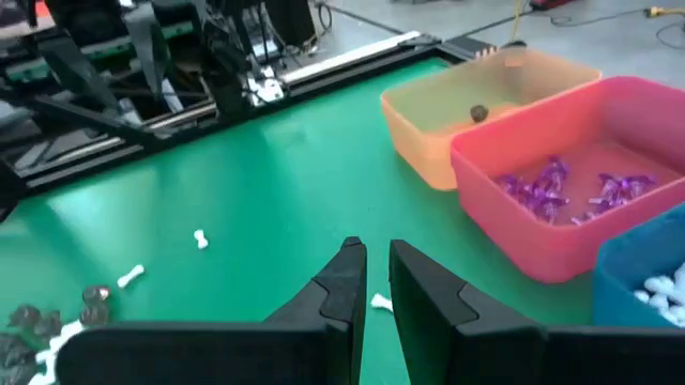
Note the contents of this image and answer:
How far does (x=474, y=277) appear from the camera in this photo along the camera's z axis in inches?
10.49

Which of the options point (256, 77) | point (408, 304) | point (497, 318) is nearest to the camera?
point (497, 318)

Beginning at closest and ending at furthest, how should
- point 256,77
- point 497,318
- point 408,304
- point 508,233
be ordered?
point 497,318 < point 408,304 < point 508,233 < point 256,77

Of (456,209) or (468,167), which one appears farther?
(456,209)

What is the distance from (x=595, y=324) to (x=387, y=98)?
0.896 ft

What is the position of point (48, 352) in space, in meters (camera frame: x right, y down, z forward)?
(-0.029, 0.016, 0.033)

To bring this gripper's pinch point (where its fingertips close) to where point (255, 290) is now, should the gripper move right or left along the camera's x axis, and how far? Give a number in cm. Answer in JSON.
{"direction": "left", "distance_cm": 9.0}

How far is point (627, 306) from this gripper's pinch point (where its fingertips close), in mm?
143

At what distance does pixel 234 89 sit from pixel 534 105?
418mm

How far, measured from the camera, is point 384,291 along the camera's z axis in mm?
275

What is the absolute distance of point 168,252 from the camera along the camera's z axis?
36.2 centimetres

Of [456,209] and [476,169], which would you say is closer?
[476,169]

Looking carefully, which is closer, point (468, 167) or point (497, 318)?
point (497, 318)

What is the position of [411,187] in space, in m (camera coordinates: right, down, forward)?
(0.069, -0.006, 0.358)

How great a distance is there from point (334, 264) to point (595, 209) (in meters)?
0.290

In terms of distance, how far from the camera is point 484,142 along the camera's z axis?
0.978ft

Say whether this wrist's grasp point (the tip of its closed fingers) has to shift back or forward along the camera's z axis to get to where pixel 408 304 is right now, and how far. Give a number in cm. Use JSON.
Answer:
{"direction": "back", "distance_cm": 2.6}

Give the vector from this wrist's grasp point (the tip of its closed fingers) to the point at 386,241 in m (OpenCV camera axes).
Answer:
(0.027, 0.025, 0.204)

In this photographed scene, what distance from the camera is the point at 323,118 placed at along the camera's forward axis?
522mm

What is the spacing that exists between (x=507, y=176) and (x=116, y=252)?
16.52 inches

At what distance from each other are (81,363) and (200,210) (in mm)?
401

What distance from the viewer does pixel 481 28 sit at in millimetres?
3076

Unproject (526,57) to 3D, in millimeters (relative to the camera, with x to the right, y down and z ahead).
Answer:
(207, -156, 391)

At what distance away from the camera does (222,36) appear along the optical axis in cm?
46.4

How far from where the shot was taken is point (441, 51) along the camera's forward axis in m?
0.595

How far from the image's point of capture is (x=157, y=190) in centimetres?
46.2

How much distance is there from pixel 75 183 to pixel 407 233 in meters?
0.528
